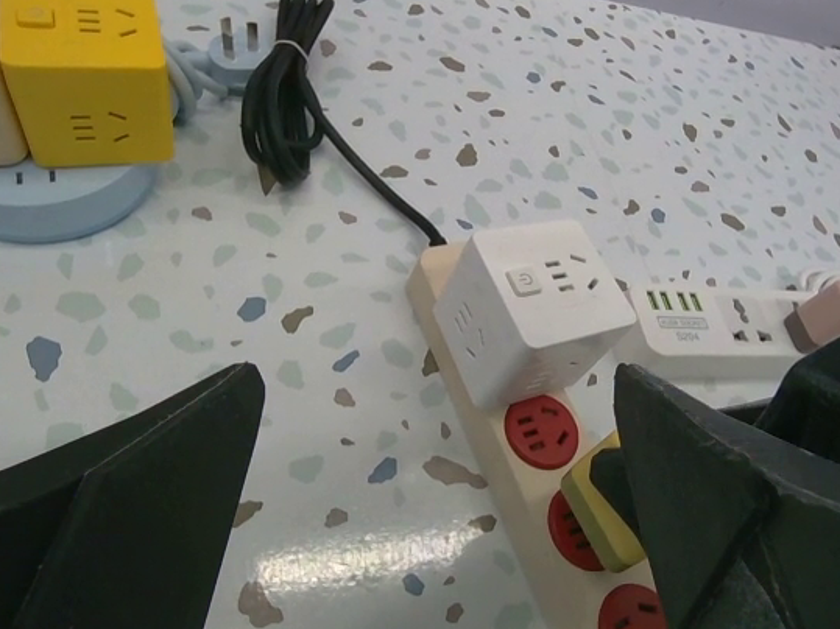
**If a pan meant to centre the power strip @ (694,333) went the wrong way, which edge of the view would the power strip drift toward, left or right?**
right

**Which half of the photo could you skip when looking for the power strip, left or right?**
left

